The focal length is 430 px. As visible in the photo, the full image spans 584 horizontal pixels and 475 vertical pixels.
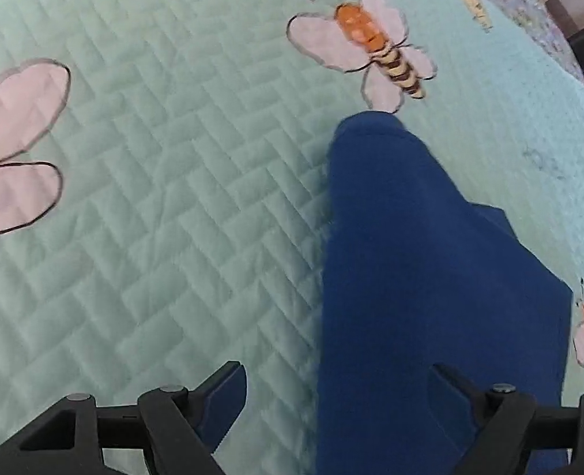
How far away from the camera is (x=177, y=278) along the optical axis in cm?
18.0

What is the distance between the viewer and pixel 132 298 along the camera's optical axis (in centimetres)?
16.7

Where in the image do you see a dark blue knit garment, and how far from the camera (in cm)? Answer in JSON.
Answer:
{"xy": [418, 278], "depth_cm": 19.8}

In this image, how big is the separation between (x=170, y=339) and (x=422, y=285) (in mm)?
118

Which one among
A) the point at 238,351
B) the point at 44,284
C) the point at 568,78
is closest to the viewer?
the point at 44,284

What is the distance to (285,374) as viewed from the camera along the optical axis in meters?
0.19

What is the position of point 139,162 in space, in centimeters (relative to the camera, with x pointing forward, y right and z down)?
(19.0, -7.2, -3.5)

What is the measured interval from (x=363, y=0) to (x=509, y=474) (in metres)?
0.41

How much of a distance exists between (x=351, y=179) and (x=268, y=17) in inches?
5.83

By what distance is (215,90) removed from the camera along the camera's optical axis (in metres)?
0.23

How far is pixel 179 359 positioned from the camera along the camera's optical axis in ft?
0.55

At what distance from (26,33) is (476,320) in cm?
28.8

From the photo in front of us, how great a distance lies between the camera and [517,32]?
0.67 meters

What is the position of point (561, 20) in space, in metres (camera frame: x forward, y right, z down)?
(1.918, 1.535, -1.321)

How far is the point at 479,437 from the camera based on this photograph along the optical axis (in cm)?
7.3

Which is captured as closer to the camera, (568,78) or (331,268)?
(331,268)

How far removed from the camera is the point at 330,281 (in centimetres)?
20.2

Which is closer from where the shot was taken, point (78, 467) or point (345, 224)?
point (78, 467)
